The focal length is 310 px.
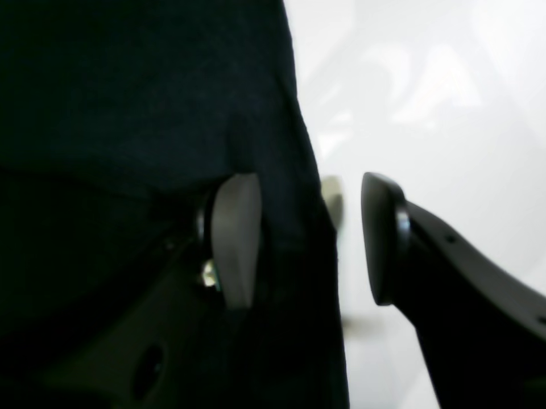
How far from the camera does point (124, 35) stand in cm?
12.3

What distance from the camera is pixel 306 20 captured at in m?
0.132

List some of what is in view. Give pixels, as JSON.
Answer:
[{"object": "cloth", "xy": [112, 85]}]

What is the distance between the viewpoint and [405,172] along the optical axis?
0.451ft

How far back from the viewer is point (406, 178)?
138mm

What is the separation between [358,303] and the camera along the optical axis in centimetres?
15.2

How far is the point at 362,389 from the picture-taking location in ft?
0.526

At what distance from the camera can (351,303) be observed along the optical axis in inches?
5.99
